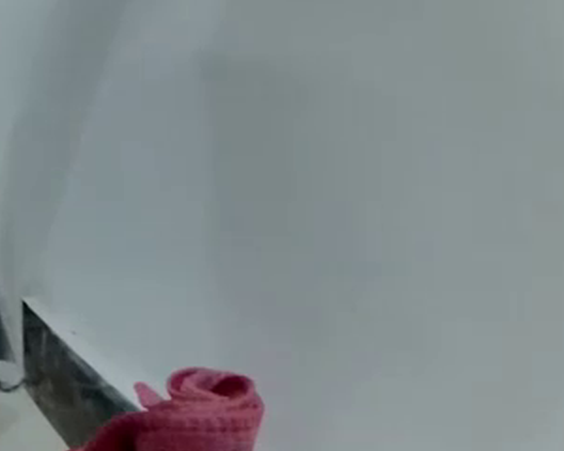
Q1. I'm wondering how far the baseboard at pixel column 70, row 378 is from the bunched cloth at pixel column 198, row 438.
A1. 19.2 centimetres.

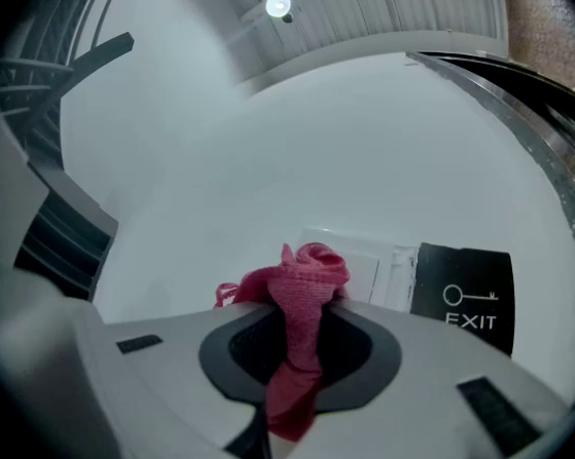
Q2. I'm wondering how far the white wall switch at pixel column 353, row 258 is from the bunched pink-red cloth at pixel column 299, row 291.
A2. 5.1 centimetres.

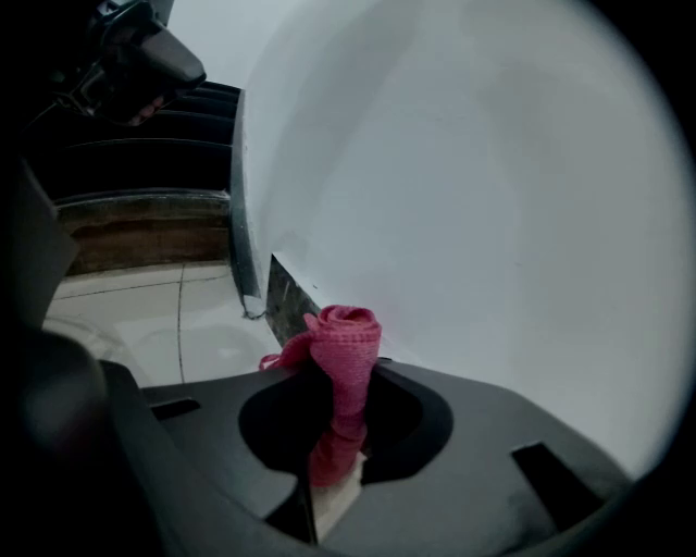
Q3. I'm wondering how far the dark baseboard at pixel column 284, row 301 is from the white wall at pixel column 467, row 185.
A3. 22.1 centimetres.

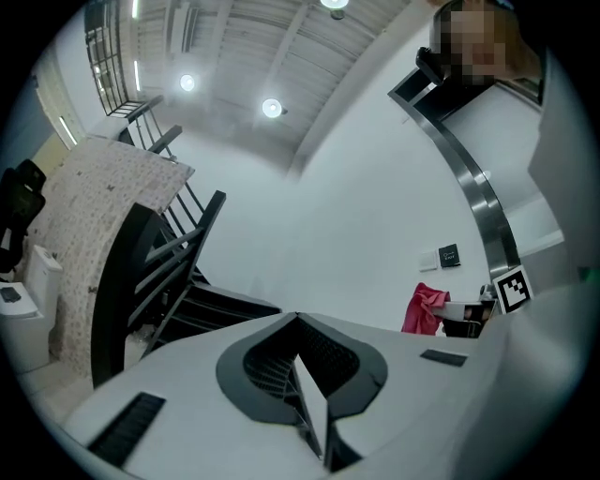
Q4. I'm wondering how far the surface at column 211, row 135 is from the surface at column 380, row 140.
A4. 428.8 centimetres.

